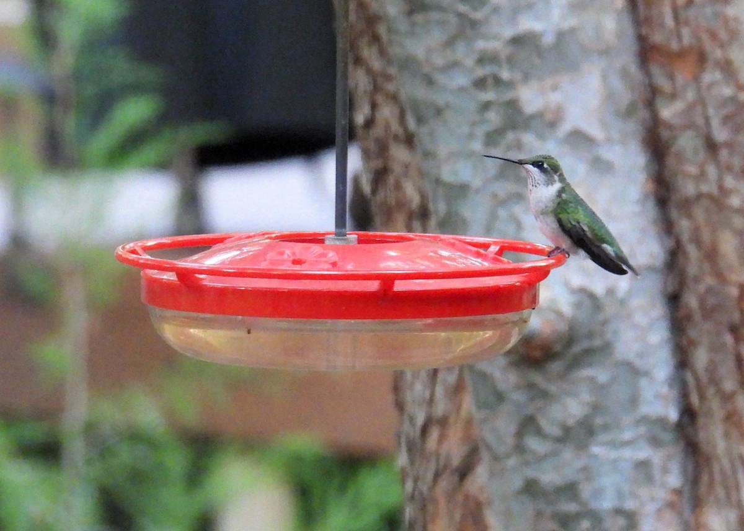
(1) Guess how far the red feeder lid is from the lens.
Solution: Approx. 559 mm
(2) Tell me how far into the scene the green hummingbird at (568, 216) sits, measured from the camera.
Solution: Approx. 778 mm
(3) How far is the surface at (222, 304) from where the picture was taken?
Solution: Approx. 575 mm
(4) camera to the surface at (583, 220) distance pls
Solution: Approx. 771 mm
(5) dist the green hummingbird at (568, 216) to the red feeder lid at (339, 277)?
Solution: Approx. 251 mm
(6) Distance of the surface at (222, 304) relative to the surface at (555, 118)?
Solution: Approx. 284 mm
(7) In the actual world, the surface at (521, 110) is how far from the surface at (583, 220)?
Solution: Approx. 72 mm
